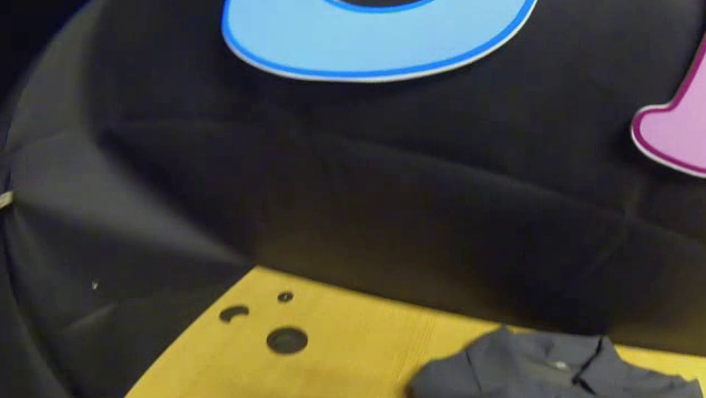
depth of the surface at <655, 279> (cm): 27
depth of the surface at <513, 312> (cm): 39
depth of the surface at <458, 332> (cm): 43
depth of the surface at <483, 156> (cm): 30
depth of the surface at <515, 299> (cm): 38
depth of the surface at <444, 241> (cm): 37
